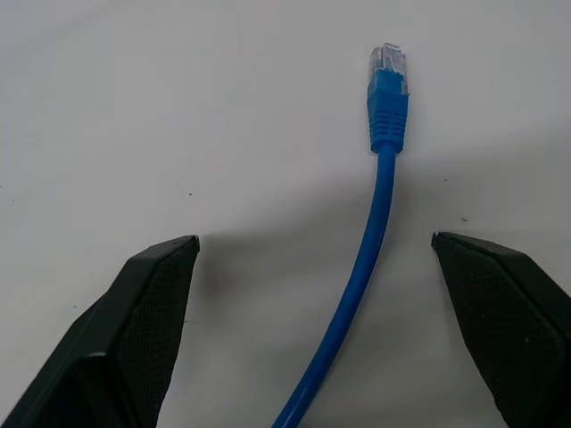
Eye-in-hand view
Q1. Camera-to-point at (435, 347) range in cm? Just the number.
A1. 9

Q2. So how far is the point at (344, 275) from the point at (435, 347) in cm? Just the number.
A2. 3

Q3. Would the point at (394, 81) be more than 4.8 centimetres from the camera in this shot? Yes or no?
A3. yes

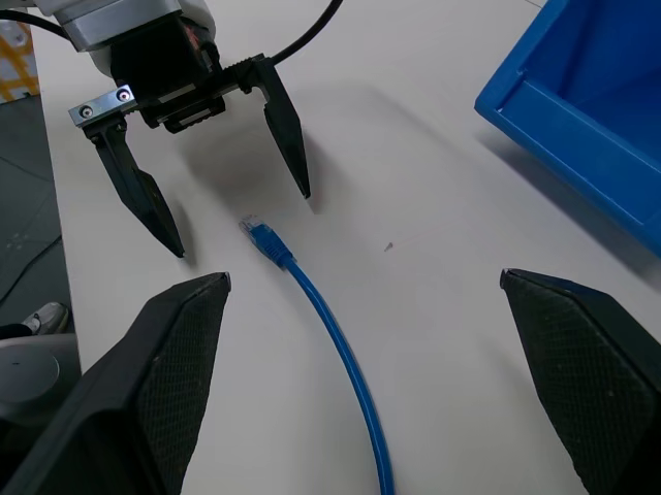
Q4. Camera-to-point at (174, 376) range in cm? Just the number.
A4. 7

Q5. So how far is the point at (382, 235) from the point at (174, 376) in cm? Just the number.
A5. 16

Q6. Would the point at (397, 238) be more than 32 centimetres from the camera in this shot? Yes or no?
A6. no

